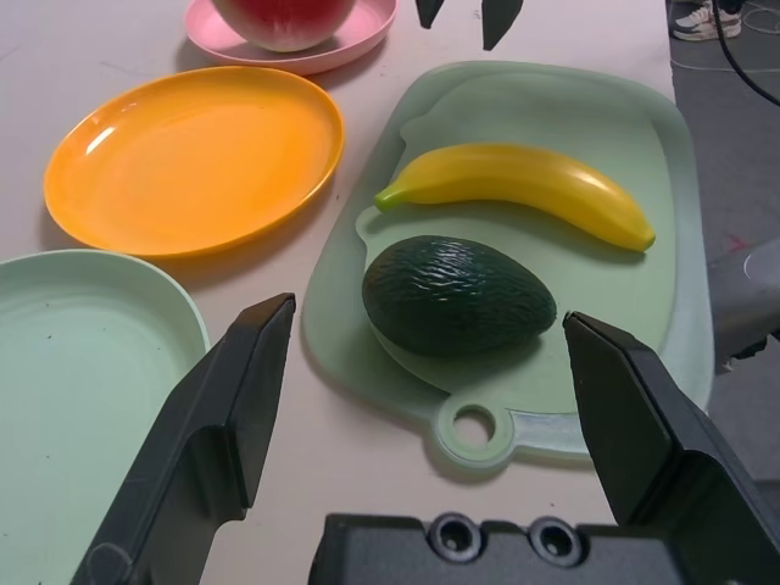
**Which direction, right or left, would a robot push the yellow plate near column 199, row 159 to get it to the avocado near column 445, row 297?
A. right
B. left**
A

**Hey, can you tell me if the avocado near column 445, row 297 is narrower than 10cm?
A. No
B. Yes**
B

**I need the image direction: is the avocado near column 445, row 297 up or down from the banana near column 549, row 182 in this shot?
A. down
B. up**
A

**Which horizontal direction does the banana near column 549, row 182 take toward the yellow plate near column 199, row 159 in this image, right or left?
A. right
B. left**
B

